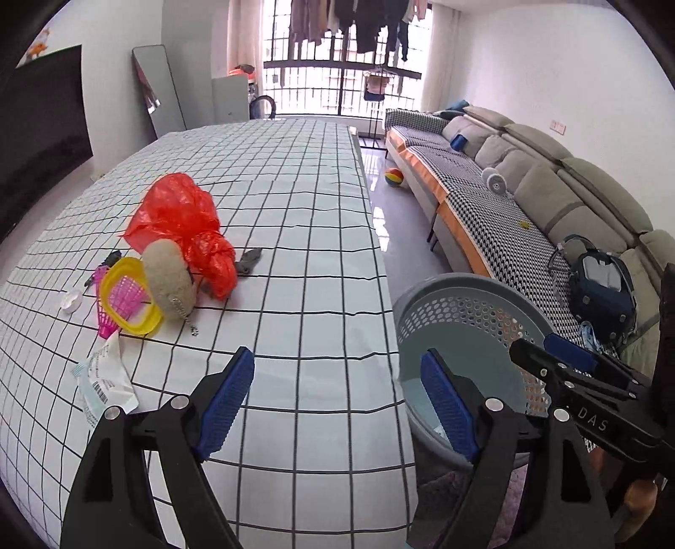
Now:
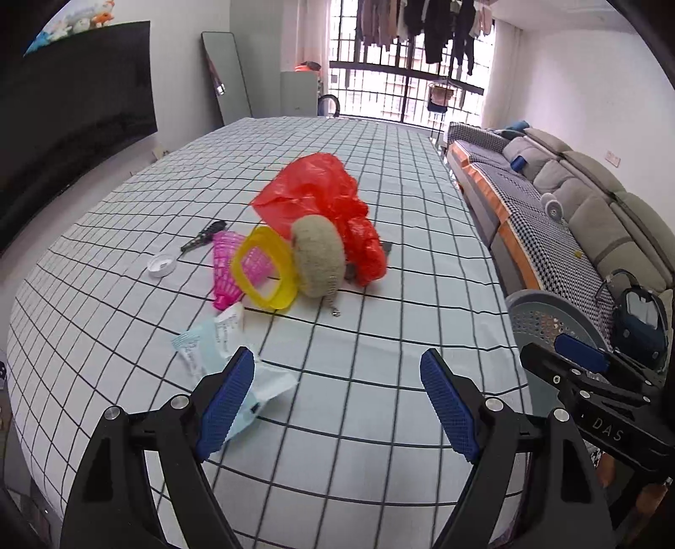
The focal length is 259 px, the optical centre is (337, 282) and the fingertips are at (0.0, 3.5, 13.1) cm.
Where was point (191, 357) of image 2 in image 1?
[79, 385]
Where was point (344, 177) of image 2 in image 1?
[192, 194]
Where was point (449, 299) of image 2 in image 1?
[316, 303]
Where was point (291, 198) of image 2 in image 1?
[147, 225]
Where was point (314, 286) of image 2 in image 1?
[163, 310]
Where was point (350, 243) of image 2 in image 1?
[195, 261]
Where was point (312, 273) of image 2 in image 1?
[157, 298]
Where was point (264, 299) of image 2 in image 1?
[131, 326]
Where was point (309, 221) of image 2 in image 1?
[153, 247]
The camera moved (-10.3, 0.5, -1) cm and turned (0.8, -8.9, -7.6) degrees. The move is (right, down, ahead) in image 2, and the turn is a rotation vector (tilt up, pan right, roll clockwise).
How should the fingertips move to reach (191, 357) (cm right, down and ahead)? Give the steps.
Match in image 1: (79, 385)
Lens distortion: too large to triangulate
Depth ≈ 17.2 cm
Right of the camera ≈ -11.4 cm
Down from the camera ≈ 5.8 cm
Offset = (right, down, depth) - fingertips = (-11.4, 5.8, 17.2) - (0.0, 3.5, 13.1) = (-11.4, 2.3, 4.1) cm
Would the fingertips close on that exact spot? no
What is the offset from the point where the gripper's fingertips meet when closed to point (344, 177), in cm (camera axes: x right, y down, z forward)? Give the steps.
Match in image 1: (192, 194)
Lens distortion: too large to triangulate
Depth ≈ 24.2 cm
Right of the camera ≈ 0.7 cm
Down from the camera ≈ -10.4 cm
Offset = (right, down, depth) - fingertips = (0.7, -10.4, 24.2) - (0.0, 3.5, 13.1) = (0.7, -13.9, 11.1) cm
Would the fingertips close on that exact spot? no
